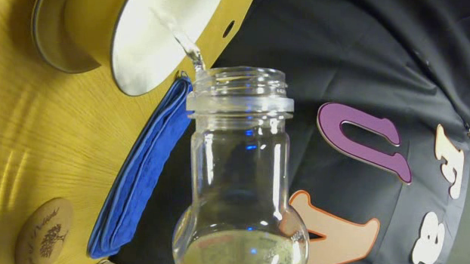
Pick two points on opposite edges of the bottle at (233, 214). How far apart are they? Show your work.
True span ≈ 4.9 cm
Endpoints: (185, 211), (301, 220)
Span in pixels = √((301 - 185)² + (220 - 211)²) = 116 px
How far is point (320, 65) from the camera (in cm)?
68.0
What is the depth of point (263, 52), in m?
0.643
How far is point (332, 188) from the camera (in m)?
0.620
